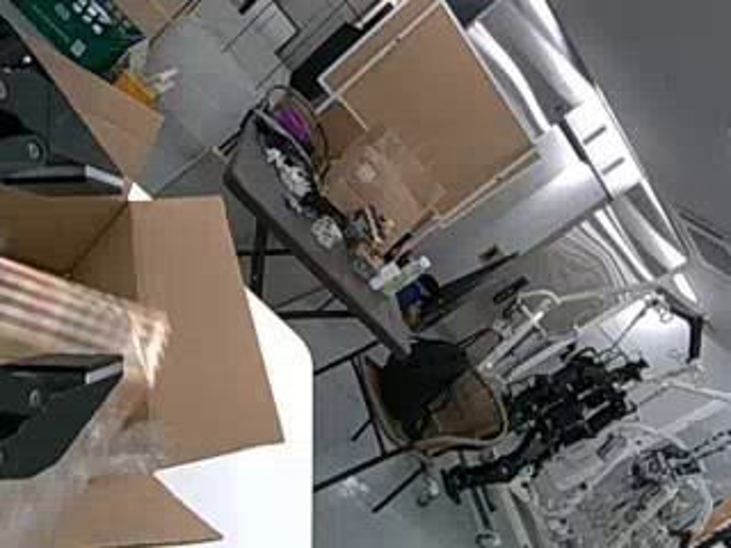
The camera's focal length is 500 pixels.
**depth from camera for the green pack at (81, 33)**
Somewhere near 243 cm.

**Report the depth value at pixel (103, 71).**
The depth is 260 cm.

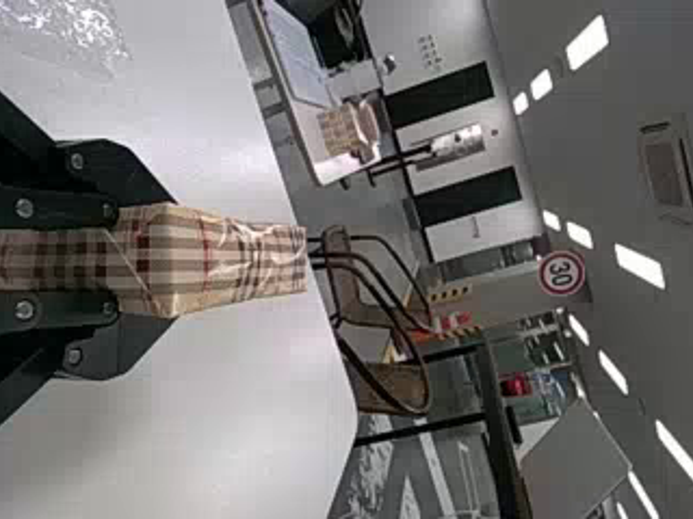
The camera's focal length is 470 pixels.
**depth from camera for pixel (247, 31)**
Somewhere near 325 cm.

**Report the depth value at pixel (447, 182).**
The depth is 980 cm.

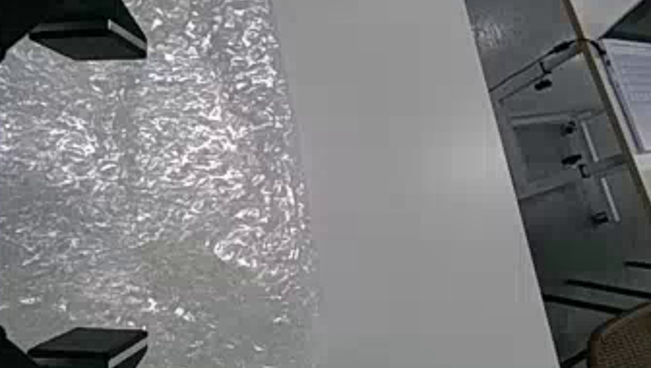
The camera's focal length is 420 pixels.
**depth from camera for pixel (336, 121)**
Somewhere near 34 cm.

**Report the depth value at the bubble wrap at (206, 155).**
The depth is 26 cm.

